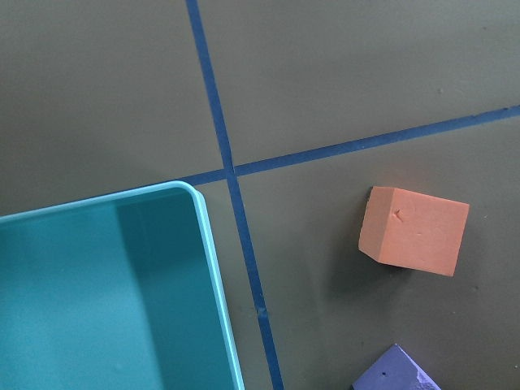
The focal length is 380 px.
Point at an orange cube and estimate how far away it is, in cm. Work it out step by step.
Location: (412, 229)
Opposite edges: (364, 220), (461, 241)
Size in the image = √((461 - 364)² + (241 - 220)²) = 99 px
Real size ≈ 8.0 cm
Distance = focal length × real size / size in the image = 380 × 8.0 / 99 = 30.7 cm
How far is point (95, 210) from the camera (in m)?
0.341
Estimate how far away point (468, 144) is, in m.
0.356
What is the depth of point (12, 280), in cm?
34.2
